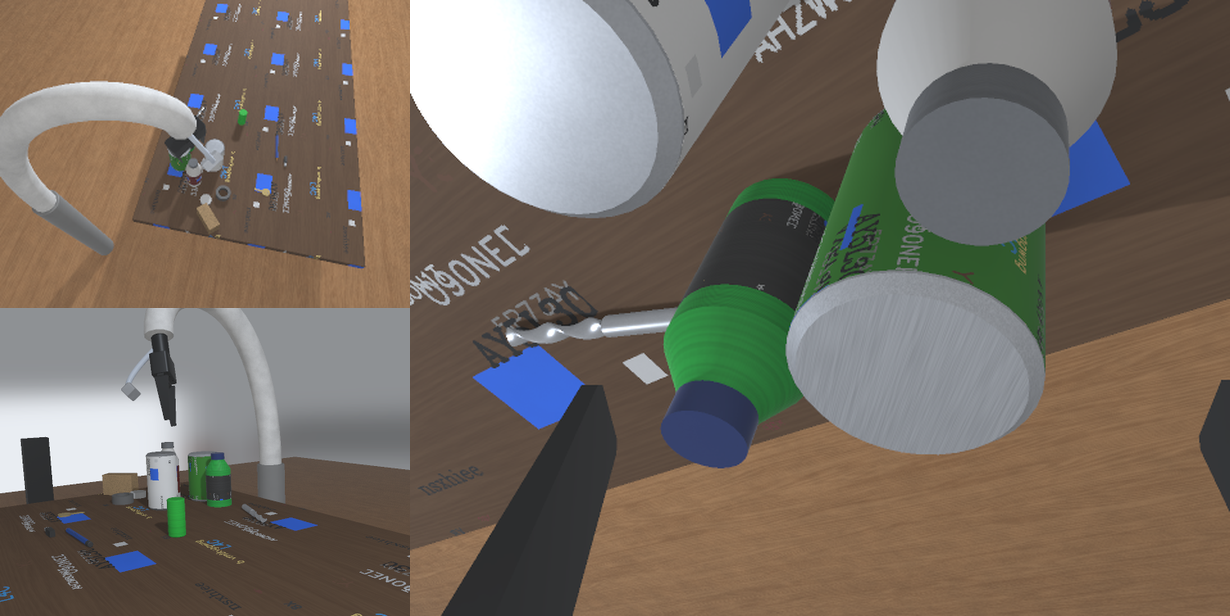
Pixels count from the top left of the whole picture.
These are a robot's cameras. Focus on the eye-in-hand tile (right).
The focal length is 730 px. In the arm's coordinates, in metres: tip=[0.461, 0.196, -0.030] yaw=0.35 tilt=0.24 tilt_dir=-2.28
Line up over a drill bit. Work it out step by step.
Drill bit: at (596, 327)
Where the gripper would land: (940, 224)
Offset right in the image: about -0.178 m
Offset up in the image: about -0.184 m
Image right, in the arm's axes = (cos(yaw), sin(yaw)) = (cos(0.35), sin(0.35)) = (0.939, 0.343)
Image up, in the arm's axes = (-sin(yaw), cos(yaw)) = (-0.343, 0.939)
Move = offset right * image right + offset up * image up = -0.178 * (0.939, 0.343) + (-0.184) * (-0.343, 0.939) = (-0.104, -0.234) m
New position = tip + move = (0.461, 0.196) + (-0.104, -0.234) = (0.357, -0.038) m
Distance to move = sqrt((-0.104)^2 + (-0.234)^2) = 0.256 m
Already lined up (within 0.02 m)? 0.256 >= 0.02, so no
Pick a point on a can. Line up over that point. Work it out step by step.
Can: at (917, 319)
Where the gripper would land: (940, 224)
Offset right in the image: about -0.005 m
Offset up in the image: about -0.050 m
Image right, in the arm's axes = (cos(yaw), sin(yaw)) = (cos(0.35), sin(0.35)) = (0.939, 0.343)
Image up, in the arm's axes = (-sin(yaw), cos(yaw)) = (-0.343, 0.939)
Move = offset right * image right + offset up * image up = -0.005 * (0.939, 0.343) + (-0.050) * (-0.343, 0.939) = (0.012, -0.049) m
New position = tip + move = (0.461, 0.196) + (0.012, -0.049) = (0.473, 0.147) m
Distance to move = sqrt(0.012^2 + (-0.049)^2) = 0.050 m
Already lined up (within 0.02 m)? 0.050 >= 0.02, so no
